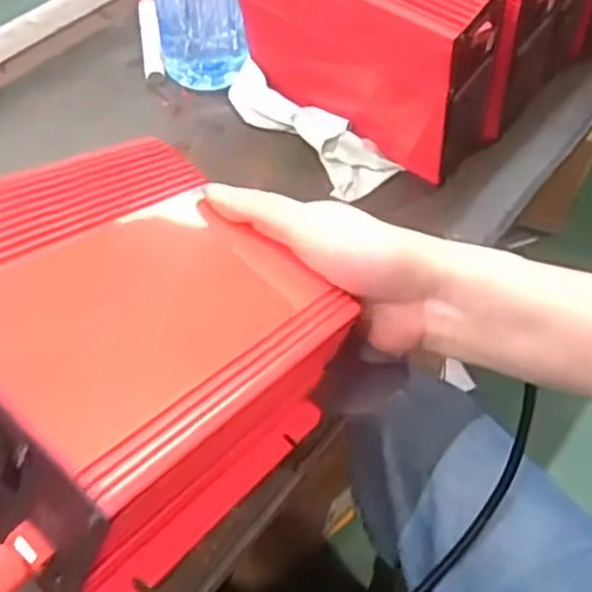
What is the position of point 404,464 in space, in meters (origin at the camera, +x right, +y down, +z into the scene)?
(0.095, 0.147, 0.701)

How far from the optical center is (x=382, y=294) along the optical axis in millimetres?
364

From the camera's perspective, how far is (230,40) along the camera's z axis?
1.859 ft

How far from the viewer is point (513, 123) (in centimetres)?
57.2

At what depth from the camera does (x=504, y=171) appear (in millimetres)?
556

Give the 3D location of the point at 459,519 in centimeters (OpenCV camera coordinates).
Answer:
(12.0, 16.3, 58.7)

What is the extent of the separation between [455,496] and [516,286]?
28.1 cm

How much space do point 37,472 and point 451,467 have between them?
0.436 meters

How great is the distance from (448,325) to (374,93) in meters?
0.224

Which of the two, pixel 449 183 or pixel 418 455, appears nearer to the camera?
pixel 449 183

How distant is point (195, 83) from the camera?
1.910 ft

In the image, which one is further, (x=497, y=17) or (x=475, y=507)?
(x=475, y=507)

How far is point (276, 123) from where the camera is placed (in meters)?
0.555

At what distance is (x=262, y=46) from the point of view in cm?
54.2

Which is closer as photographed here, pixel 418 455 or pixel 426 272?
pixel 426 272

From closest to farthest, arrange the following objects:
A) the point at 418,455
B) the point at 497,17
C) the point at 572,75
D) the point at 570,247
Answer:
the point at 497,17, the point at 572,75, the point at 418,455, the point at 570,247

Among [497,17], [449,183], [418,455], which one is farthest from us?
[418,455]

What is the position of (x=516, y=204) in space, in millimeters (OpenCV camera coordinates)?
(152, -64, 539)

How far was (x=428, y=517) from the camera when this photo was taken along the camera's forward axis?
0.608 meters

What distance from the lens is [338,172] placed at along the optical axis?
0.534m

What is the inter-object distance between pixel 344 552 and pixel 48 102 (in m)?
0.754

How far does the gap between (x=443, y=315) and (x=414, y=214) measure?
16.3 cm

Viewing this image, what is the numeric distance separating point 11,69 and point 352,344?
38.3 cm
